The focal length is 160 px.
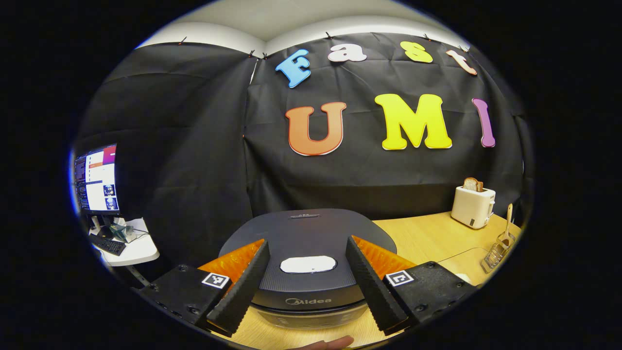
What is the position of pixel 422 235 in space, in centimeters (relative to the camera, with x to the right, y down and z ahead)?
(38.2, 22.5, 38.6)

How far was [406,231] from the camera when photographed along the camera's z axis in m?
0.447

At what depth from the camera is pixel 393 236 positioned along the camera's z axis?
434mm

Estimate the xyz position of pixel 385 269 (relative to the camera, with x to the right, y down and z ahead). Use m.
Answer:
(0.051, 0.071, 0.077)

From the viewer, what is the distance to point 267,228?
201mm

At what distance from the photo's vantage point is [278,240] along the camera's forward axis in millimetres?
167

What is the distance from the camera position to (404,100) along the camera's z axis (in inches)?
19.38

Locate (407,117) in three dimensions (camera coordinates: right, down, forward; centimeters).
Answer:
(40.5, -27.6, 49.9)

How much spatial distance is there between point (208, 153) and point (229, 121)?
24.3 centimetres

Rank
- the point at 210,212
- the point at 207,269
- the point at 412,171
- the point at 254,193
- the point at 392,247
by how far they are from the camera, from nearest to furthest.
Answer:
1. the point at 207,269
2. the point at 392,247
3. the point at 412,171
4. the point at 210,212
5. the point at 254,193

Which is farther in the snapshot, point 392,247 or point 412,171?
point 412,171

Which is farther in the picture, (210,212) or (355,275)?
(210,212)

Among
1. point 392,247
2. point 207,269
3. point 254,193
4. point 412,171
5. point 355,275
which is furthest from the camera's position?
point 254,193

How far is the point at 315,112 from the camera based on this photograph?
2.198 feet

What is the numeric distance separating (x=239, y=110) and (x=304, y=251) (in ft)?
3.034

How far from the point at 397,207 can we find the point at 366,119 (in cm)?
45.0

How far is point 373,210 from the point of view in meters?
0.613

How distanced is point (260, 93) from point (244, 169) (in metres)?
0.535

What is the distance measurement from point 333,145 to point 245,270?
2.033 ft

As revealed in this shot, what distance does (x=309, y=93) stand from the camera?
2.243ft

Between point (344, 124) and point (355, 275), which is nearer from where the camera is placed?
point (355, 275)

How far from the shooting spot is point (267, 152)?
2.441 ft

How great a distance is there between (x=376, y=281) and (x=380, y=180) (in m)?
0.570
